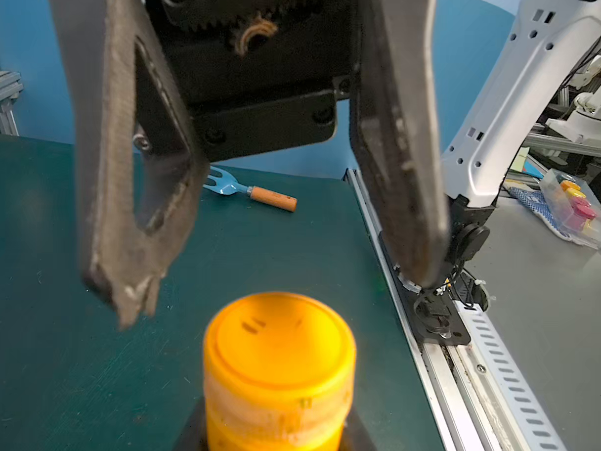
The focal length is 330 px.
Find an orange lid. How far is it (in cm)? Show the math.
Location: (279, 342)
Endpoints: (204, 364), (353, 376)
Size in pixels = √((353 − 204)² + (376 − 364)²) = 149 px
Actual size ≈ 2.9 cm
Distance = focal length × actual size / size in pixels = 330 × 2.9 / 149 = 6.4 cm
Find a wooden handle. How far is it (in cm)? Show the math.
Location: (262, 194)
Endpoints: (250, 191), (296, 206)
Size in pixels = √((296 − 250)² + (206 − 191)²) = 48 px
Actual size ≈ 8.0 cm
Distance = focal length × actual size / size in pixels = 330 × 8.0 / 48 = 55.0 cm
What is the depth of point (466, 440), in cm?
32.3
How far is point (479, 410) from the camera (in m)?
0.348
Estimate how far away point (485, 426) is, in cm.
33.7
